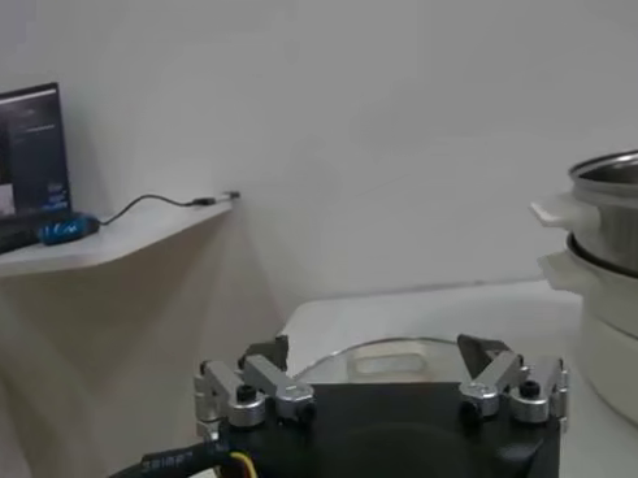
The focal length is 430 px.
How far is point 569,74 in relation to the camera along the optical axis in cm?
62.3

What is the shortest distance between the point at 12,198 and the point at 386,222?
27.46 inches

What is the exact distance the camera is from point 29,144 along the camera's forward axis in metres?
0.83

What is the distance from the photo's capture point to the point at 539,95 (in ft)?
2.10

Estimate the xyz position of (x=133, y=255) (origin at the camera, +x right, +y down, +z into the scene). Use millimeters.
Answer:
(-367, 32, 875)

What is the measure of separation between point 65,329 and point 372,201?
723 mm

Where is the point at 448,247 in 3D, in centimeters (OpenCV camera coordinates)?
(22.7, 1.5, 72.9)

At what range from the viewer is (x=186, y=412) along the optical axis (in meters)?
0.94

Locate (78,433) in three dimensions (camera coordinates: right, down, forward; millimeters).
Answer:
(-556, 451, 1024)

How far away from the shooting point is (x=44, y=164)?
817 mm

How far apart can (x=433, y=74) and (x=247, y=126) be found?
1.077ft

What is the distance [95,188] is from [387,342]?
64.7 centimetres

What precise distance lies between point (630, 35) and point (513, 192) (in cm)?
27.8

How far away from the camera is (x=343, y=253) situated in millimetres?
776

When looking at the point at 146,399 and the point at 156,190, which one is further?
the point at 146,399

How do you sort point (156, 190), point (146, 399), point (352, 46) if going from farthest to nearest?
point (146, 399), point (156, 190), point (352, 46)

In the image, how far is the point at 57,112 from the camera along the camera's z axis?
0.81 m

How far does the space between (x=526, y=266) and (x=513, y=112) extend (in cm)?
25.8

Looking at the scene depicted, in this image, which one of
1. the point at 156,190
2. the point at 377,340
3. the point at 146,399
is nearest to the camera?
the point at 377,340

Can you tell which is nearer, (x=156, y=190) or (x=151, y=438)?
(x=156, y=190)

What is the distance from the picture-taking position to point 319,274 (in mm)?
796

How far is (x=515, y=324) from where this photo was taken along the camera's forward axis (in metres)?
0.57

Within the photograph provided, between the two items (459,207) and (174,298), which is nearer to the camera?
(459,207)
